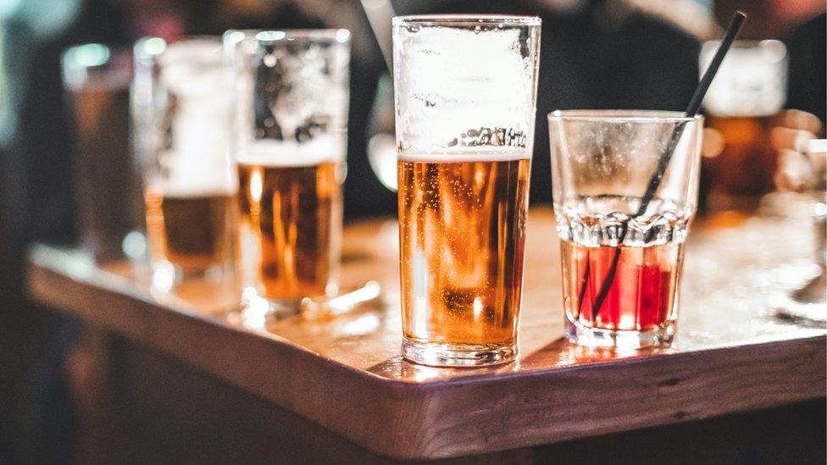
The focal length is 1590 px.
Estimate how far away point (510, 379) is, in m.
0.673
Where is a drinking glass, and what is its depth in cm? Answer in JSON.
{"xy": [462, 180], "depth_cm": 69.0}
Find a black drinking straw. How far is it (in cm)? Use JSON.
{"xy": [668, 156], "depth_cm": 73.4}
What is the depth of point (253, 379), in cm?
77.1
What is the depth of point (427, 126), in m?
0.691
